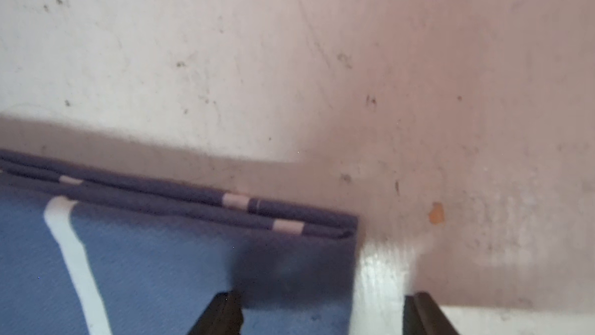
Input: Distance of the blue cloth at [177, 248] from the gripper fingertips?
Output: approx 4.8 cm
